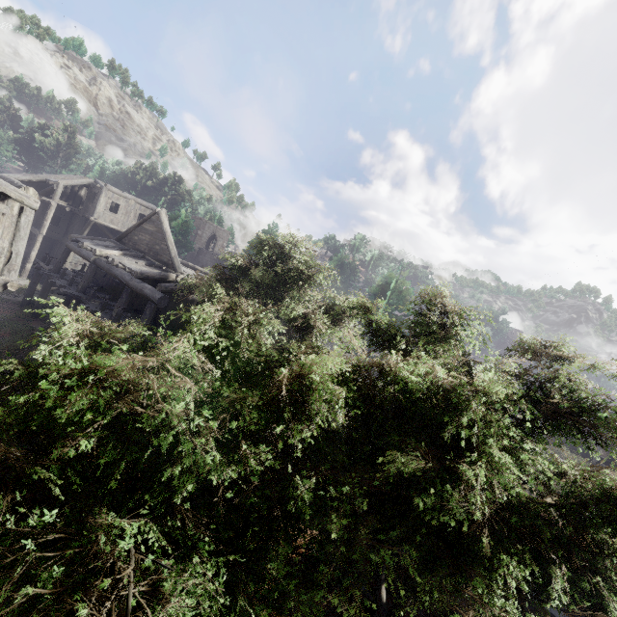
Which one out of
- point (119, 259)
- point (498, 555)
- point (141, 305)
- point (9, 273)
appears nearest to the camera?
point (498, 555)

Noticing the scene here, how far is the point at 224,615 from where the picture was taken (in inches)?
135

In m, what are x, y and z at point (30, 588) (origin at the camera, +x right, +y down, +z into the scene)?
(-2.09, 2.11, 2.32)

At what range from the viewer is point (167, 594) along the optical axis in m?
2.85

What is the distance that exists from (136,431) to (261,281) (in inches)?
411

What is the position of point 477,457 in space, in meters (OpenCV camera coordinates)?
(2.27, 2.00, 4.13)

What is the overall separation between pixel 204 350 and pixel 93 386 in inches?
139

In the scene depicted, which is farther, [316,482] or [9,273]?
[9,273]

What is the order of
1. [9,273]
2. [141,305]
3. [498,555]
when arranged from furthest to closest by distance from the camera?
1. [141,305]
2. [9,273]
3. [498,555]

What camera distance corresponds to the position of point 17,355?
14.8 meters

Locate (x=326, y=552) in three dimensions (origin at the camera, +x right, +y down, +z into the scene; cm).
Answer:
(23, 318, 402)

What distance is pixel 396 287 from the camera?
1104 inches

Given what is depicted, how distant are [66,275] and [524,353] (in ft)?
81.9

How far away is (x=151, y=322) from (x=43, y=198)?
17.7m

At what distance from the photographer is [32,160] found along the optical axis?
54.9 meters

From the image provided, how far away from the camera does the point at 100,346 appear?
581cm

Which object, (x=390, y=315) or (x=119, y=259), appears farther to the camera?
(x=390, y=315)

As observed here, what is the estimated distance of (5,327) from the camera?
16922 millimetres

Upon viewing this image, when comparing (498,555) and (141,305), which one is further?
(141,305)

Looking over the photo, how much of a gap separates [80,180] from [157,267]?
54.1ft

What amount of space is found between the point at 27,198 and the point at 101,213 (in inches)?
753

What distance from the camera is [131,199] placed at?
1083 inches

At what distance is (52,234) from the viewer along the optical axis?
27.8m
